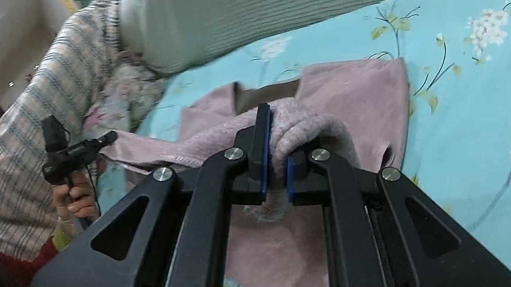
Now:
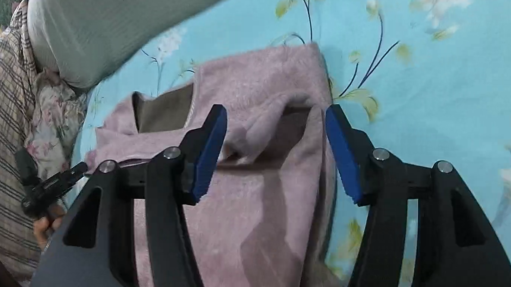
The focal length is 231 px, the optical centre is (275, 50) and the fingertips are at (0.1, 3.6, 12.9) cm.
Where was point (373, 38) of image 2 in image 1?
[439, 59]
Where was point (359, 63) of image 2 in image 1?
[428, 74]
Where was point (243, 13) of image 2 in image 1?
[344, 32]
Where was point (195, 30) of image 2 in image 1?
[300, 39]
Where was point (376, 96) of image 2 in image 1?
[437, 96]
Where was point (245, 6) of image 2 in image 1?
[346, 27]
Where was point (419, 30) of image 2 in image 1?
[467, 57]
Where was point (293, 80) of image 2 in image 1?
[386, 80]
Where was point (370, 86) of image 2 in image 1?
[434, 89]
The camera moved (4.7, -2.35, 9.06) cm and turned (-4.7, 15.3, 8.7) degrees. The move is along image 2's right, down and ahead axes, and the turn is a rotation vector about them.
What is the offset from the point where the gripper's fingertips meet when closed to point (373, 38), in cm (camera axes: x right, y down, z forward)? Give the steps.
Same point in image 1: (439, 59)
Lens distortion: too large to triangulate
Depth ≈ 17.2 cm
Right of the camera ≈ 7.8 cm
Down from the camera ≈ -0.9 cm
Offset = (right, down, depth) − fingertips = (7.8, -0.9, 17.2) − (0.1, 3.6, 12.9) = (7.7, -4.5, 4.3) cm
Between the fingers? no
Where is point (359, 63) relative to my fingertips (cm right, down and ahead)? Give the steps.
Same point in image 1: (428, 74)
Lens distortion: significant, but it mostly cancels in the depth
With the camera's turn undone = (428, 74) rotated by (4.7, -15.3, -8.7) degrees = (351, 37)
Shift in y = 37 − 63 = -26 px
Pixels from centre = 37 − 50 = -13 px
Depth = (focal length × move down − pixels from centre × move ahead) ÷ shift = (231 × (-2.35) − (-13) × 9.06) ÷ (-26) = (-542.85 − (-117.78)) ÷ (-26) = -425.07 ÷ (-26) = 16.3 cm
Right of the camera ≈ 6.2 cm
Down from the camera ≈ 1.0 cm
Offset = (right, down, depth) − fingertips = (6.2, 1.0, 16.3) − (0.1, 3.6, 12.9) = (6.1, -2.6, 3.4) cm
Between the fingers? no
